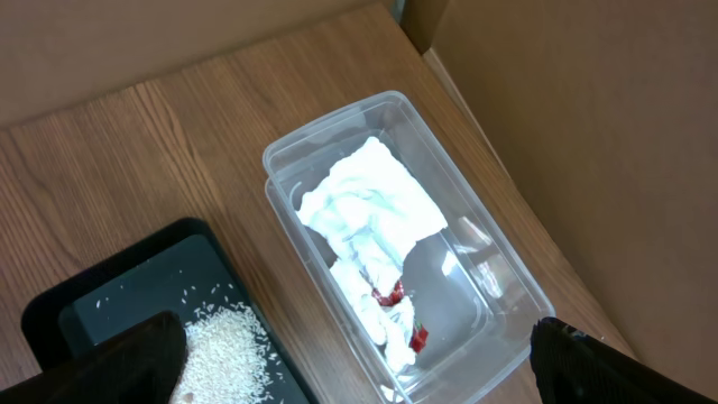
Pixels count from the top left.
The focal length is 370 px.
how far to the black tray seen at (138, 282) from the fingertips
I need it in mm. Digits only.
392
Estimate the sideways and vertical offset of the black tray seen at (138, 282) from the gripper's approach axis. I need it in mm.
left: 245, then down: 180
